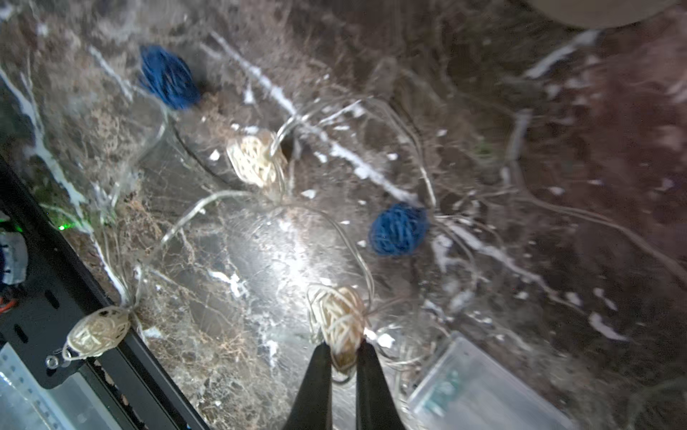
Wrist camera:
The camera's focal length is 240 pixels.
### What's the camera depth reading for the surface at (354,85), in millimeters?
148 millimetres

### Say the depth of the surface at (398,243). (Unit: millimeters)
136 millimetres

### What's the depth of the surface at (589,29) in this frame, in millimeters?
131 millimetres

### Camera-to-surface at (578,123) range, in millimeters?
134 millimetres

### Tell me the distance from the viewpoint to the surface at (347,41). (Unit: millimeters)
147 millimetres

### Is the surface at (102,44) more than 100 millimetres from where the picture was taken? Return a boolean.
true

### Checking: how far is the surface at (360,186) from my camera right now, in millimeters?
151 millimetres

